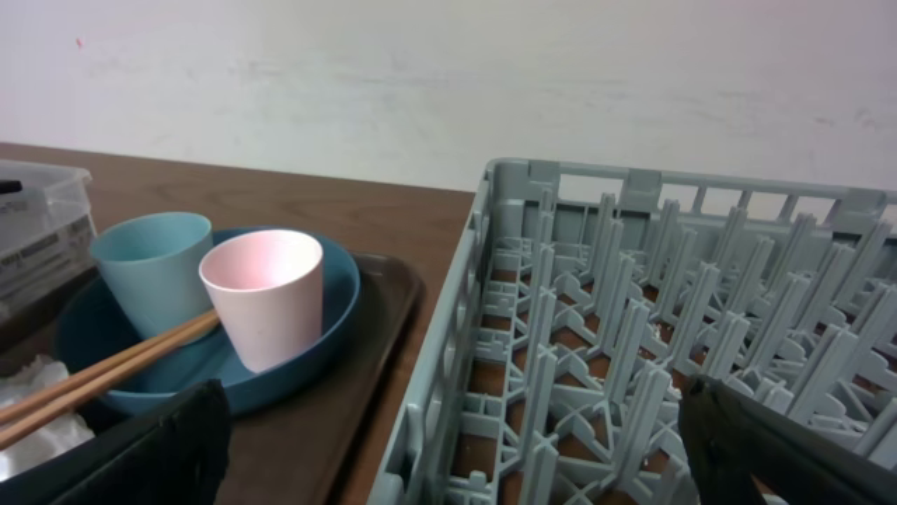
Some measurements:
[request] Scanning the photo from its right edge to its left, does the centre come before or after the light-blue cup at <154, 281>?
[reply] before
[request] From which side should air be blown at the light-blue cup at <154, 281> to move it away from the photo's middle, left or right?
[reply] right
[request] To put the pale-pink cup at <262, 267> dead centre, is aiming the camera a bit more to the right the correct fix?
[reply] no
